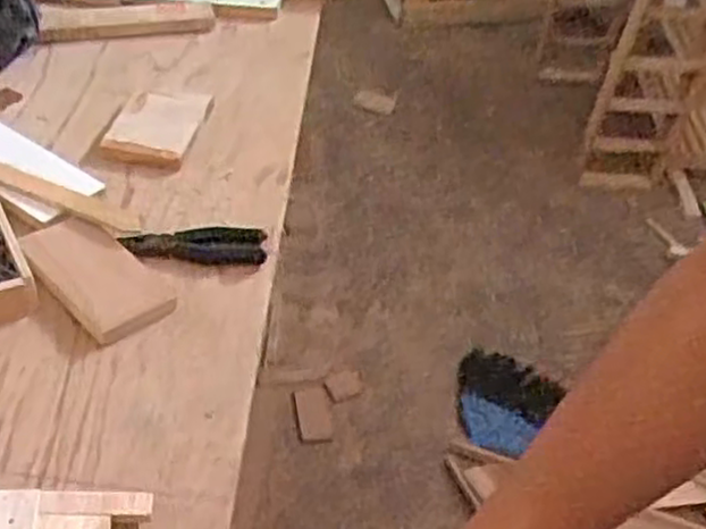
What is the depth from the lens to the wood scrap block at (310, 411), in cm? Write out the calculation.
Edge pixels: (313, 385), (313, 444)
Physical size across the line of sight ≈ 11.6 cm
Apparent size = 444 − 385 = 59 px
Focal length ≈ 840 px
Distance = focal length × physical size / apparent size = 840 × 11.6 / 59 = 165.2 cm
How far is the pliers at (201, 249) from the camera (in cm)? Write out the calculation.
Edge pixels: (118, 242), (267, 242)
Physical size across the line of sight ≈ 14.9 cm
Apparent size = 267 − 118 = 149 px
Distance = focal length × physical size / apparent size = 840 × 14.9 / 149 = 84.0 cm
